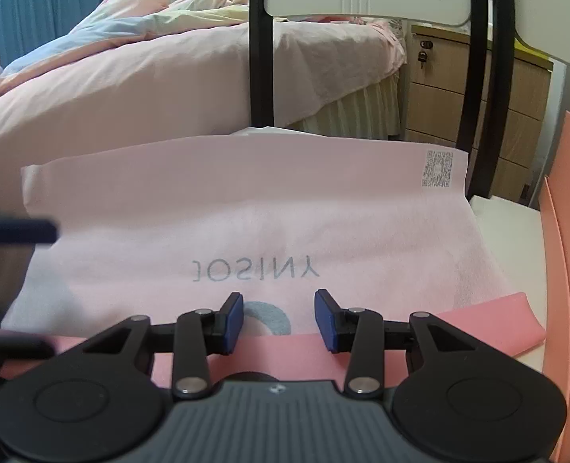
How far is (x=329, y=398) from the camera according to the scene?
5.2cm

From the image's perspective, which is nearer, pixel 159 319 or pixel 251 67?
pixel 159 319

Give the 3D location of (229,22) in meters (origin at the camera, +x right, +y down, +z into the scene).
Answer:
(-0.116, -0.449, 0.508)

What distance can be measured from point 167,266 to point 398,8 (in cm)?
36.9

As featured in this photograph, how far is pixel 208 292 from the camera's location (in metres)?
0.17

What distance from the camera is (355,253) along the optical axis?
0.594 ft

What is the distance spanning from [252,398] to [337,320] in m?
0.06

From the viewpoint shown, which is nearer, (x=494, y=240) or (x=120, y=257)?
(x=120, y=257)

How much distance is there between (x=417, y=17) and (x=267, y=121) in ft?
0.95

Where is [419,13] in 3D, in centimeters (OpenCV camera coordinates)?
(16.0, -25.5, 24.8)

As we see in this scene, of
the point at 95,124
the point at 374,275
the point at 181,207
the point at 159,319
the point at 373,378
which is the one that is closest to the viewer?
the point at 373,378

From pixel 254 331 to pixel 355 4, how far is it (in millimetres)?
381

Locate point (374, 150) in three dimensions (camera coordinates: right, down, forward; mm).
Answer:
(66, -60, 205)

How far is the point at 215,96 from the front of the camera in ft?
1.31

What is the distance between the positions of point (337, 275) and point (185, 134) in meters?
0.31

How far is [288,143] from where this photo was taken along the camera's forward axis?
203 millimetres

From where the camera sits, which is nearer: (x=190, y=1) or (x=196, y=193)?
(x=196, y=193)

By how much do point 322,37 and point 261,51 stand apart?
0.844 ft

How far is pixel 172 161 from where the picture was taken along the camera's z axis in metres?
0.20

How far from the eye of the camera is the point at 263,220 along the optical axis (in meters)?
0.20

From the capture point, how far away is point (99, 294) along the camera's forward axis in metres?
0.16

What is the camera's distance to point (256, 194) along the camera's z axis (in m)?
0.20

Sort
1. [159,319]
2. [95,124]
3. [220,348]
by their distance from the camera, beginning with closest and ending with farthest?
[220,348], [159,319], [95,124]
